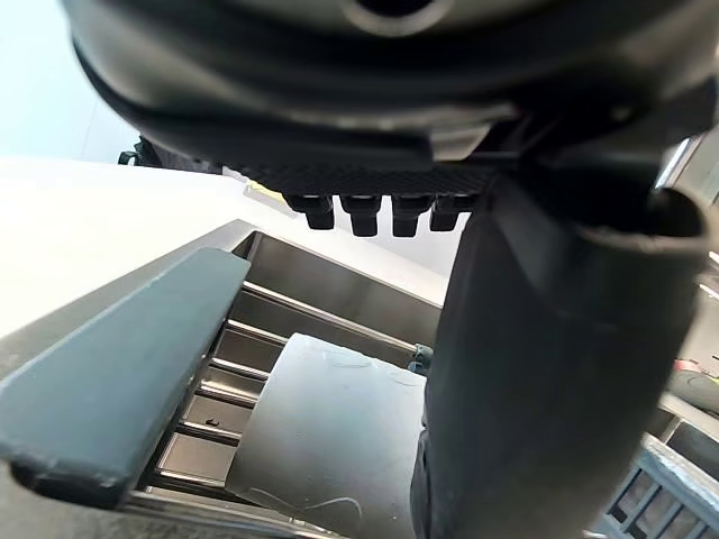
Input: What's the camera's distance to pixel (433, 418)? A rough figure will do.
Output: 7 centimetres
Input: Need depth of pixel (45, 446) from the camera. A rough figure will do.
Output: 7 centimetres
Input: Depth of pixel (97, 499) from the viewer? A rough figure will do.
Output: 7 centimetres
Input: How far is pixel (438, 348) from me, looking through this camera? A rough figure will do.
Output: 7 centimetres
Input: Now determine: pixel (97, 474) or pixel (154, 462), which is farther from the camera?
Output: pixel (154, 462)
